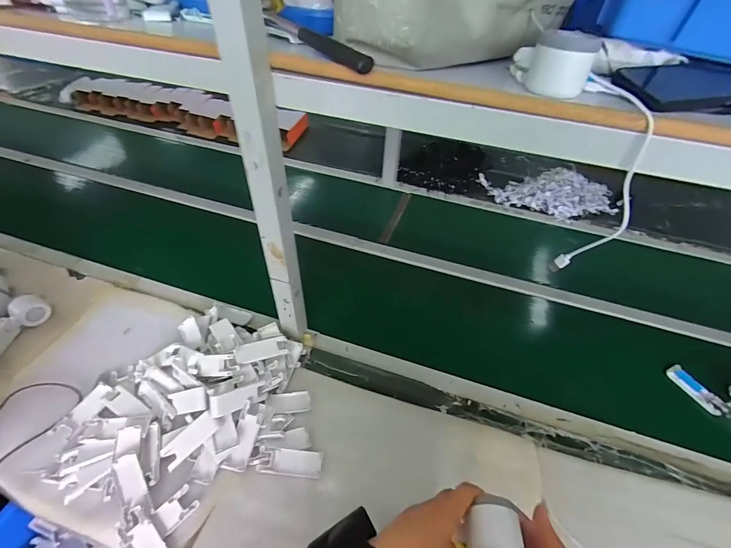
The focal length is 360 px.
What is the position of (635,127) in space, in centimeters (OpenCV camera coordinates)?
(26.5, -14.5, 35.4)

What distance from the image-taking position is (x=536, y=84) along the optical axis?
1.257ft

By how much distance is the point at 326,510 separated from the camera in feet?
1.780

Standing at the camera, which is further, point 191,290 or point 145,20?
point 191,290

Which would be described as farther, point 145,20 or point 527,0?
point 145,20

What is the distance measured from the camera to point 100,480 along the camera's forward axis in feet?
1.876

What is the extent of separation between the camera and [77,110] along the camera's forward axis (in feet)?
5.139

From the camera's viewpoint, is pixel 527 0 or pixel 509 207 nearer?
pixel 527 0

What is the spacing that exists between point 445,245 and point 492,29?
0.820 m

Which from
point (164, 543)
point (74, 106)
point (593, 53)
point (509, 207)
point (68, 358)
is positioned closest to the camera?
point (593, 53)

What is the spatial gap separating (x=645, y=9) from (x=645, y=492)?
72.7 cm

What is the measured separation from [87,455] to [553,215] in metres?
1.286

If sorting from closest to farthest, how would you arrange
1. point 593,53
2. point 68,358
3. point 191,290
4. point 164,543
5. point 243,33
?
point 593,53, point 243,33, point 164,543, point 68,358, point 191,290

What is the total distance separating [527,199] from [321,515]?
1.060m

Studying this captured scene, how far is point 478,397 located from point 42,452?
775mm

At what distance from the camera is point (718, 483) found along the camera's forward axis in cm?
62.0

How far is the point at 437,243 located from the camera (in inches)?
47.53

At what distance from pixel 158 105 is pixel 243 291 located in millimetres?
1147

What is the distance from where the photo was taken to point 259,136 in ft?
1.517

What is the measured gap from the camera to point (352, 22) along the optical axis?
404 mm

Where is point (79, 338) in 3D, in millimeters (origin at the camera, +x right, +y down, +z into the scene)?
(-576, 129, 722)

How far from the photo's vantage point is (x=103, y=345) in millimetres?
731

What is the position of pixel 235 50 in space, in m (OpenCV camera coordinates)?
(-0.145, -0.249, 0.400)
